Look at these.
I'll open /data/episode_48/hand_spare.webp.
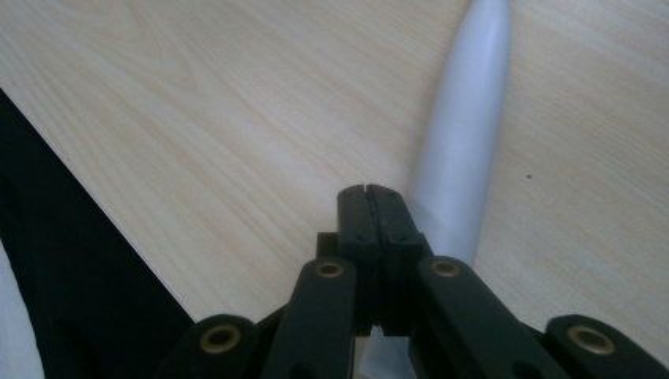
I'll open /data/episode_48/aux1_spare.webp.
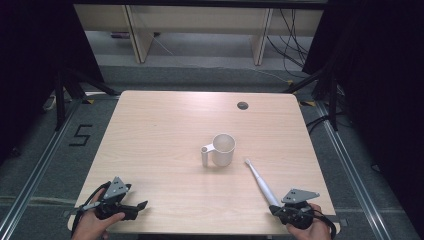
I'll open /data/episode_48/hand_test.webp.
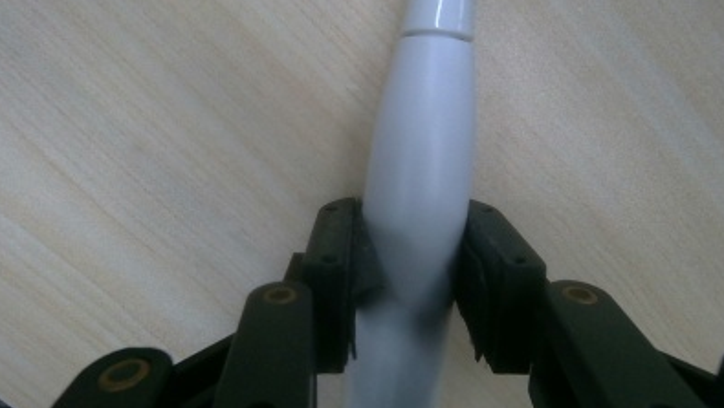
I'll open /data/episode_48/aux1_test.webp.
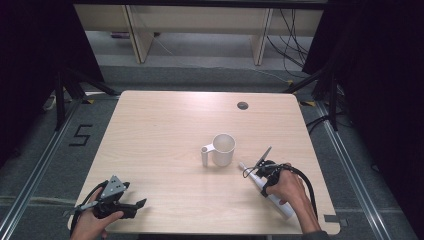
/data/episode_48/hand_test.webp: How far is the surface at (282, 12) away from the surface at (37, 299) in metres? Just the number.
0.114
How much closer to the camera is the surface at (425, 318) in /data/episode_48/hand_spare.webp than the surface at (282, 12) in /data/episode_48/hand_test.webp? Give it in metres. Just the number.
0.033
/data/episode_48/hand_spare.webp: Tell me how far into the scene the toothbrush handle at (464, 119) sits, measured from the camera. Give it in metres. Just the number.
0.133
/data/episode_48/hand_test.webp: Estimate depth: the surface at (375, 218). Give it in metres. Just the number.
0.085
